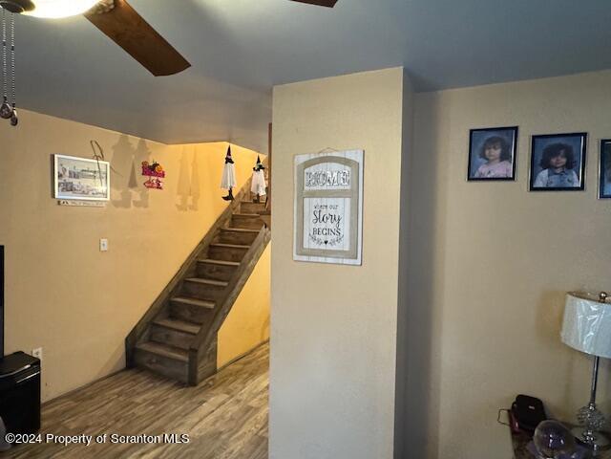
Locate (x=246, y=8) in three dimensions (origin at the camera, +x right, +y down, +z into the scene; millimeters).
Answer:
(-191, -721, 1157)

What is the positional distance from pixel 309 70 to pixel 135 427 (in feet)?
8.46

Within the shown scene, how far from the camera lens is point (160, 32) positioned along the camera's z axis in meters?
1.32

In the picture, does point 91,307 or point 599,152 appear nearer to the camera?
point 599,152

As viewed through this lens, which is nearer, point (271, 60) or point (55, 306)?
point (271, 60)

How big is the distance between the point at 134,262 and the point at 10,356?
1.14m

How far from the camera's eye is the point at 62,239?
109 inches

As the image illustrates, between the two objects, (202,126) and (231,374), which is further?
(231,374)

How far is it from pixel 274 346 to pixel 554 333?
1.39 meters

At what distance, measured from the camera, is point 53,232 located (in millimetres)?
2703

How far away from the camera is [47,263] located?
2.67 meters

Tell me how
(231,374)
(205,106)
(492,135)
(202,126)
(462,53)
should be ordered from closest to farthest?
(462,53) < (492,135) < (205,106) < (202,126) < (231,374)

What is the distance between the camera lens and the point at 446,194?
6.20ft

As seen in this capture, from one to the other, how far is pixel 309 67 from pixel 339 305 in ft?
3.74

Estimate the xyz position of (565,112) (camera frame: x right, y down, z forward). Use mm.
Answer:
(1219, -548, 1663)

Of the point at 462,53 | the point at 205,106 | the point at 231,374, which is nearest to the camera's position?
the point at 462,53

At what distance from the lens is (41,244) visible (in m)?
2.63

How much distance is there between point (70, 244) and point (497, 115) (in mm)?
3094

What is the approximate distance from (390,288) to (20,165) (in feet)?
8.63

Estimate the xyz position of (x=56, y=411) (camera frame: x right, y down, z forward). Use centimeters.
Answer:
(-184, 135, 263)

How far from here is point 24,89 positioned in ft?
6.57

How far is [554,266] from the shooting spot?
66.6 inches

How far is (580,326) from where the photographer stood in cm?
142
